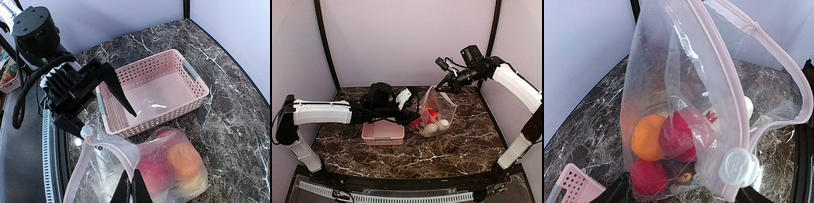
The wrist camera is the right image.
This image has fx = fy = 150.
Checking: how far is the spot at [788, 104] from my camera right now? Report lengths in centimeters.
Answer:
The spot at [788, 104] sits about 36cm away.
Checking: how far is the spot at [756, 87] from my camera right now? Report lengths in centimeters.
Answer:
The spot at [756, 87] sits about 42cm away.
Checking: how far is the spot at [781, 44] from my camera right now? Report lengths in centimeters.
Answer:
The spot at [781, 44] sits about 45cm away.
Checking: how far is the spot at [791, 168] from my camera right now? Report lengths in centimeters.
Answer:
The spot at [791, 168] sits about 24cm away.
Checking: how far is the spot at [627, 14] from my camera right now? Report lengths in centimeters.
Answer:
The spot at [627, 14] sits about 59cm away.
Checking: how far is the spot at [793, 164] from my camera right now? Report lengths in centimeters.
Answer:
The spot at [793, 164] sits about 24cm away.
